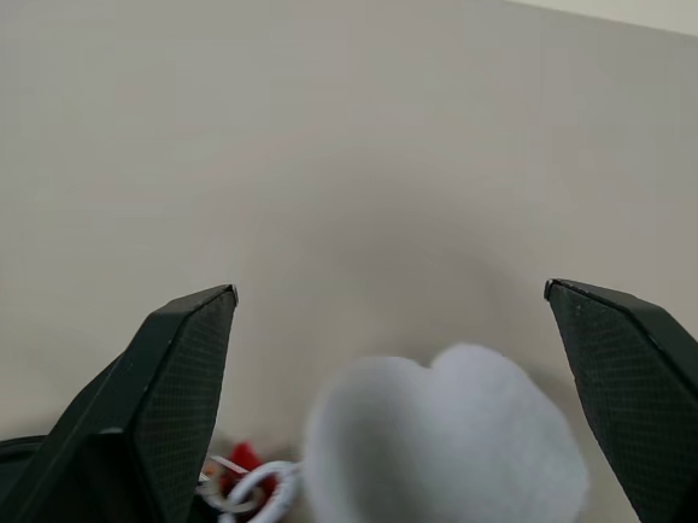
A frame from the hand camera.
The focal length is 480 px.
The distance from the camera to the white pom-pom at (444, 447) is 12cm.
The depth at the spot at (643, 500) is 7cm.
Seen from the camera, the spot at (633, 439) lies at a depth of 7cm.
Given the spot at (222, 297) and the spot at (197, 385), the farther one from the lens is the spot at (222, 297).
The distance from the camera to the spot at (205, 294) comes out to 10cm.
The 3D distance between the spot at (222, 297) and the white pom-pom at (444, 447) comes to 6cm.
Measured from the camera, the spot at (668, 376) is 7cm away.
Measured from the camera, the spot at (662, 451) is 7cm away.
